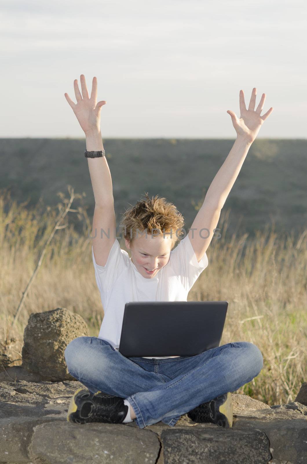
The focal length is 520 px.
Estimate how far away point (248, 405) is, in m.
3.00
